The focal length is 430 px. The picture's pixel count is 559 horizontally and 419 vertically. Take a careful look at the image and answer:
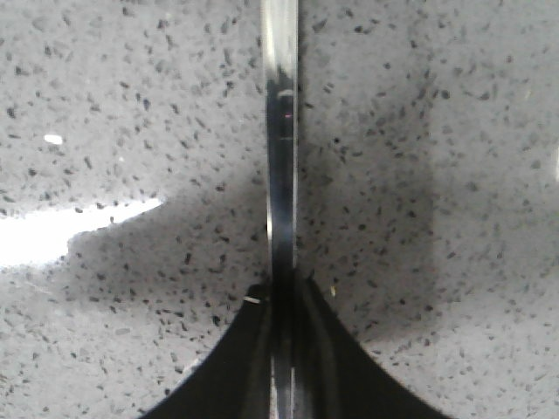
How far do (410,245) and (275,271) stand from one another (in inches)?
1.58

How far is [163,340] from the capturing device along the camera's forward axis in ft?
0.410

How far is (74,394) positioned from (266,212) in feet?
0.254

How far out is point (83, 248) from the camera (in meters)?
0.116

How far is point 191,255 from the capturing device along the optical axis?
12.0 cm

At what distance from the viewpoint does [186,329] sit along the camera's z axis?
125 mm

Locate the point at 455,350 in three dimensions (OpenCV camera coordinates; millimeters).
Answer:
(56, 47, 135)

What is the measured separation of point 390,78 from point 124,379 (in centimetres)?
11.3

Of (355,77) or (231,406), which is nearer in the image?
(231,406)

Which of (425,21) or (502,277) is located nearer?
(425,21)

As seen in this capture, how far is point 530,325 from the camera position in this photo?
13.6 cm

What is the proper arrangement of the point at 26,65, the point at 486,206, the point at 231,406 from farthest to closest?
the point at 486,206 > the point at 26,65 > the point at 231,406

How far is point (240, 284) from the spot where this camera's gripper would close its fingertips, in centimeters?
1.7

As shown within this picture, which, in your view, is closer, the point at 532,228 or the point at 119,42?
the point at 119,42

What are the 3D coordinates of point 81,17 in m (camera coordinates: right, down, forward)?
(-0.046, -0.043, 0.103)

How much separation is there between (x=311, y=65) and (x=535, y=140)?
0.067m

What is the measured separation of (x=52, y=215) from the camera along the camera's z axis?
113mm

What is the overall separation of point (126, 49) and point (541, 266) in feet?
0.433

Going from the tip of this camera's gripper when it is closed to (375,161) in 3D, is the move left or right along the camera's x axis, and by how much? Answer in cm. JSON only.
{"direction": "right", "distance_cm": 2.4}

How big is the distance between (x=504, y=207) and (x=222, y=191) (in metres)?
0.081

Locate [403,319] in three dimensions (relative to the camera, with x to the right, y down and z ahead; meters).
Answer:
(0.038, 0.036, 0.131)

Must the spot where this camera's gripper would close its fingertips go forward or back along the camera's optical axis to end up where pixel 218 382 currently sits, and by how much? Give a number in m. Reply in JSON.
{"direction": "back", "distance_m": 0.046}

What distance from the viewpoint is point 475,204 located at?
12.4 cm

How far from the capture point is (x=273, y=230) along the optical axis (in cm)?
11.9

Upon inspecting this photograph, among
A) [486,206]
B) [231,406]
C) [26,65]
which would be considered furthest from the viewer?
[486,206]

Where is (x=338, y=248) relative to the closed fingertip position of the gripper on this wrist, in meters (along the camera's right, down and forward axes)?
(0.015, -0.018, 0.007)

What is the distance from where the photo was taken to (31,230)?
0.373 ft
